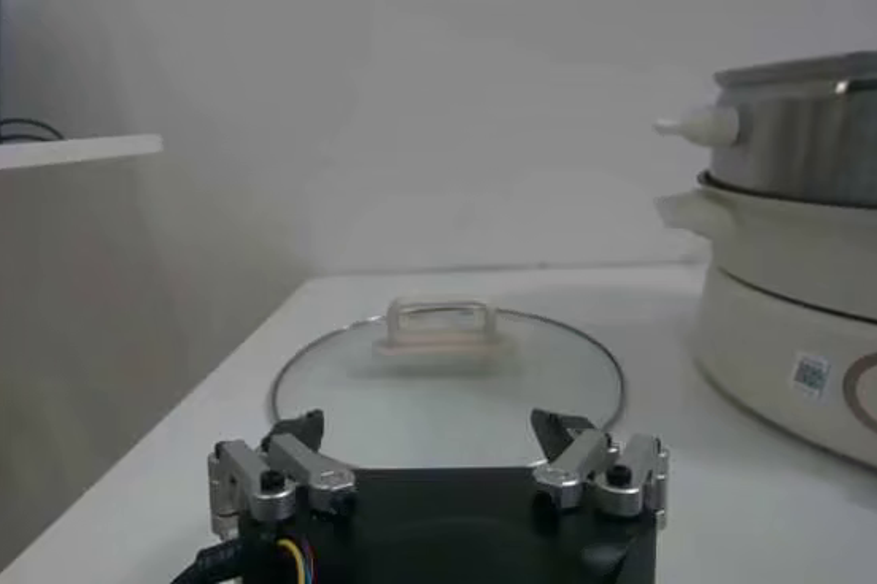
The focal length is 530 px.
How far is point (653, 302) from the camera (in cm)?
55.7
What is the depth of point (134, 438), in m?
0.914
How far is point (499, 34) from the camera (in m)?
0.625
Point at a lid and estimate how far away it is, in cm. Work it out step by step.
Location: (426, 381)
Opposite edges: (274, 384), (623, 384)
Size in the image = 623 - 274 = 349 px
Real size ~ 28.3 cm
Distance = focal length * real size / size in the image = 530 * 28.3 / 349 = 43.0 cm
